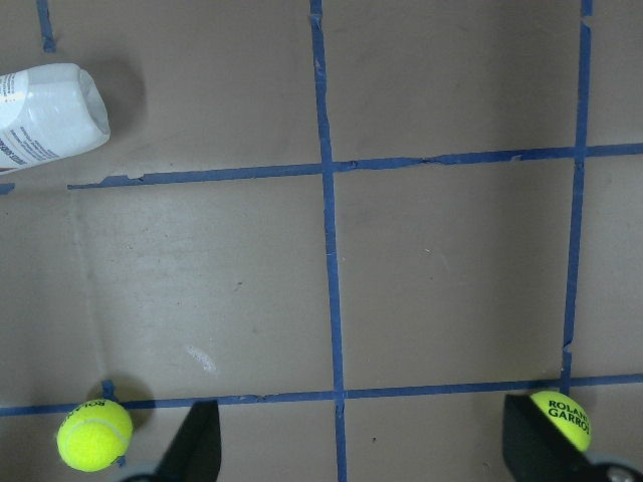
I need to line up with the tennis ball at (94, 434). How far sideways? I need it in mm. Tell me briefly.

Should be 231 mm to the left.

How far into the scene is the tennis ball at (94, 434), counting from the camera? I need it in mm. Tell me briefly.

439 mm from the camera.

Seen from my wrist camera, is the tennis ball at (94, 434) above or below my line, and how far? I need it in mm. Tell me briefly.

151 mm down in the tool frame.

